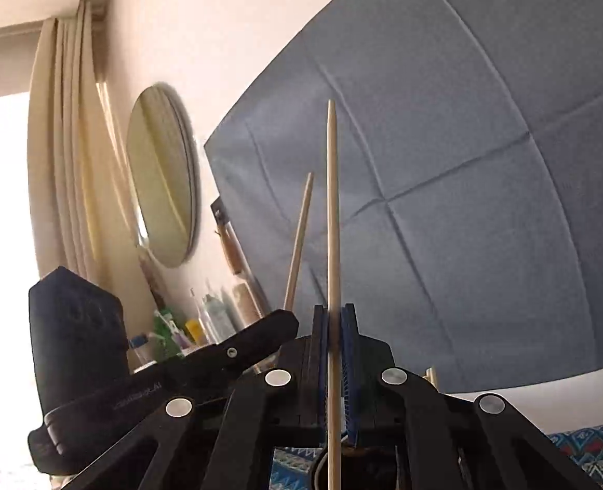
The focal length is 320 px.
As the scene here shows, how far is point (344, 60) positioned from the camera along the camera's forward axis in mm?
388

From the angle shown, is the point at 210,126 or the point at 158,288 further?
the point at 158,288

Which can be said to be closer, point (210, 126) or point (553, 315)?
point (553, 315)

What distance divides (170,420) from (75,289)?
5.67 inches

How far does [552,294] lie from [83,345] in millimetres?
426

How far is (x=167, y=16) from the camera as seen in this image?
0.71 m

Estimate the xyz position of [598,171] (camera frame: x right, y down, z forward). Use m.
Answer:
(0.293, -0.071, 0.208)

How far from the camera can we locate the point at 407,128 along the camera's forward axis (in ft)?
1.17

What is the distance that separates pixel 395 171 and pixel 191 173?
1.789 feet

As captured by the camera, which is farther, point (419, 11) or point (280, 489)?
point (280, 489)

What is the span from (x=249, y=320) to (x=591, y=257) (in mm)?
657

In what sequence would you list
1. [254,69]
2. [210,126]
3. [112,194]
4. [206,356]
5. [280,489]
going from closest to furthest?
[206,356]
[280,489]
[254,69]
[210,126]
[112,194]

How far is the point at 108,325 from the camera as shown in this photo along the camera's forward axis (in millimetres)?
185

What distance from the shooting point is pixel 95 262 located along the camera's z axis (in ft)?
3.25

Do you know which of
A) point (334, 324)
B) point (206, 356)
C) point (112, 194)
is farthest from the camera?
point (112, 194)

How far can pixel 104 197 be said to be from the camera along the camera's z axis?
110.7 centimetres

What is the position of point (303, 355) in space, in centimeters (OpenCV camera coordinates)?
(0.0, 3.4, 9.6)

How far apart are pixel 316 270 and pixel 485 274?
283 mm

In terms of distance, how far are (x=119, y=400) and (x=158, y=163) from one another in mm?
922

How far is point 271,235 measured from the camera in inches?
23.76

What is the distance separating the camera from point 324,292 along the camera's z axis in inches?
21.37

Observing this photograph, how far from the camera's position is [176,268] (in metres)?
1.00

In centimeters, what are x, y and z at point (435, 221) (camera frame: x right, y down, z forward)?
(16.2, -2.8, 36.3)
